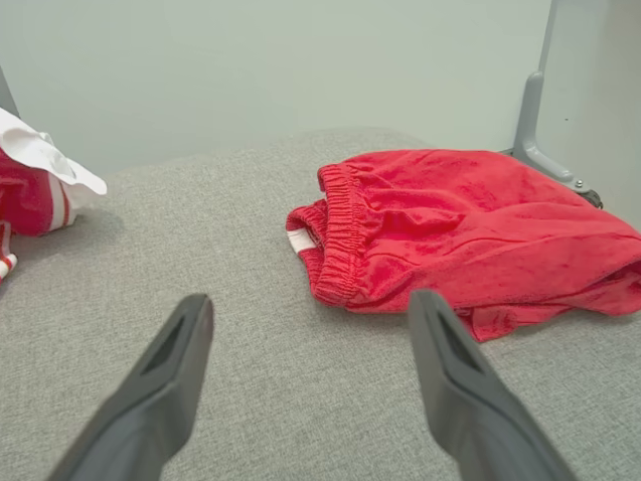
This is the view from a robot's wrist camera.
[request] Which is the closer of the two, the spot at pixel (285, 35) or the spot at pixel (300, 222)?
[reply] the spot at pixel (300, 222)
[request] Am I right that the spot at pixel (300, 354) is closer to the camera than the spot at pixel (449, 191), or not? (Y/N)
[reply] Y
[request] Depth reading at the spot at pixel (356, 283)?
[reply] 252 mm
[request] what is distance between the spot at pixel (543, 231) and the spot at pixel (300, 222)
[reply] 143 mm
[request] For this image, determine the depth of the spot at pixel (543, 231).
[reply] 268 mm
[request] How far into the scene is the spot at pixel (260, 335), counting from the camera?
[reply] 259 mm
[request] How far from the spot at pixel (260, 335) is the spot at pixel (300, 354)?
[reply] 26 mm
